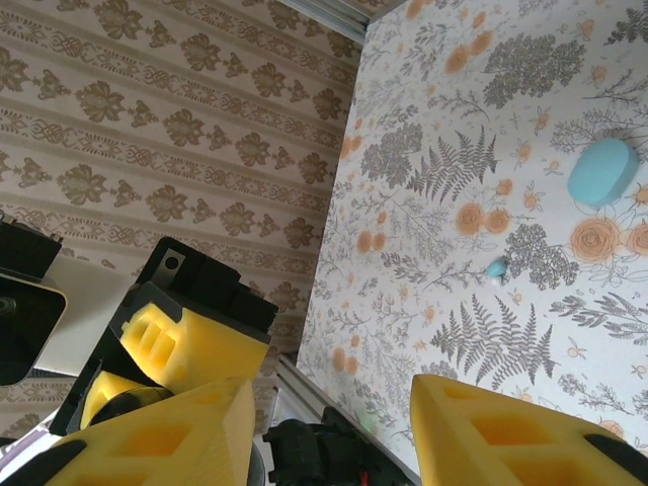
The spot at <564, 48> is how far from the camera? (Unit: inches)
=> 16.4 inches.
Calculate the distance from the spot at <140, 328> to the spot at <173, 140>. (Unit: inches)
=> 25.2 inches.
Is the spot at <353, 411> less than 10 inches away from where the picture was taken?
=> No.
